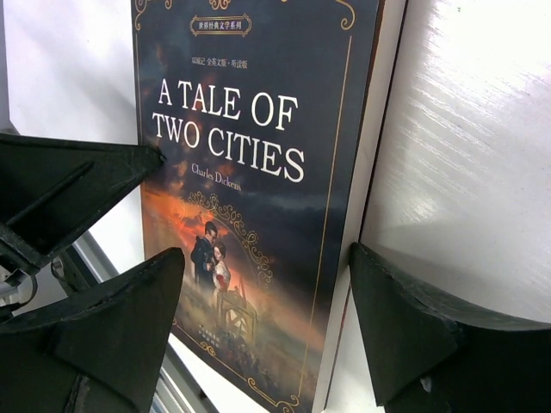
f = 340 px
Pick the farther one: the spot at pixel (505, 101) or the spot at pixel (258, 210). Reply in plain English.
The spot at pixel (258, 210).
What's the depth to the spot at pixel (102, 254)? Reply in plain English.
The camera is 0.345 m from the spot at pixel (102, 254).
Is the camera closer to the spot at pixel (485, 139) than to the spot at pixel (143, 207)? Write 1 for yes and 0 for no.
1
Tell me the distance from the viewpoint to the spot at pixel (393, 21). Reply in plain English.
Looks like 0.108 m.
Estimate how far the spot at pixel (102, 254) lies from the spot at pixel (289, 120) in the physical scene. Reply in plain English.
Somewhere around 0.292 m.
